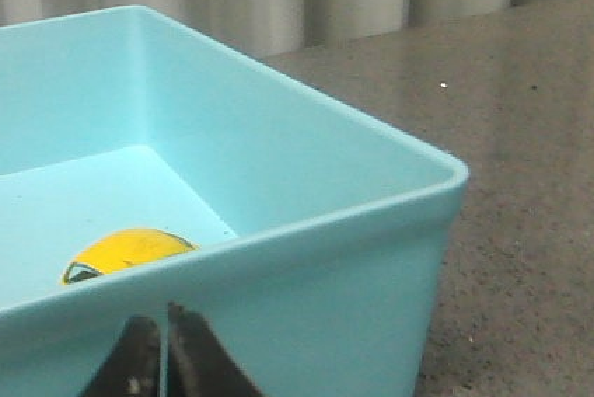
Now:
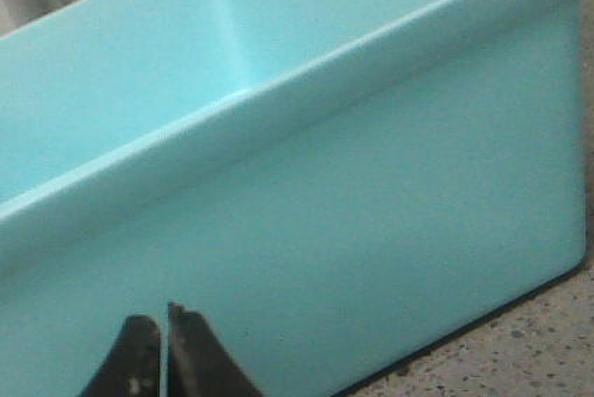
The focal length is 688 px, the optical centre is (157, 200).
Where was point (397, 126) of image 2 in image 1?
[289, 303]
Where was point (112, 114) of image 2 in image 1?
[10, 142]
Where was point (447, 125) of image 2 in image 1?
[329, 306]
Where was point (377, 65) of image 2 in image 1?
[286, 253]
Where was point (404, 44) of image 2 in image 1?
[311, 241]
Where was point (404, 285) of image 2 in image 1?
out of view
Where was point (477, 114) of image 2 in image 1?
[353, 301]
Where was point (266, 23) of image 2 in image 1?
[178, 101]
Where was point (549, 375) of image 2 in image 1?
out of view
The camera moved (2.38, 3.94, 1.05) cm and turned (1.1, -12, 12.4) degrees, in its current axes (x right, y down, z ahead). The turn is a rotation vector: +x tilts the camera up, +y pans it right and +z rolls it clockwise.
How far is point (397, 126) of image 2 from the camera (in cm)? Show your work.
Same point in image 1: (289, 303)
Lens distortion: small
Without the rotation = (289, 303) rotated by (-1.1, 12, -12.4) degrees = (469, 275)
Parallax in y = 275 - 126 = 149 px
Pixels from centre = 275 - 200 = 75 px
Depth = (focal length · move down - pixels from centre · move ahead) / parallax = (688 · 3.94 - 75 · 1.05) / 149 = (2710.72 - 78.75) / 149 = 2631.97 / 149 = 17.7 cm
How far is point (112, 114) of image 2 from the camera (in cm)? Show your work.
Same point in image 1: (10, 142)
Lens distortion: small
Without the rotation = (10, 142) rotated by (-1.1, 12, -12.4) degrees = (148, 173)
Parallax in y = 173 - 114 = 59 px
Pixels from centre = 173 - 200 = -27 px
Depth = (focal length · move down - pixels from centre · move ahead) / parallax = (688 · 3.94 - (-27) · 1.05) / 59 = (2710.72 - (-28.35)) / 59 = 2739.07 / 59 = 46.4 cm
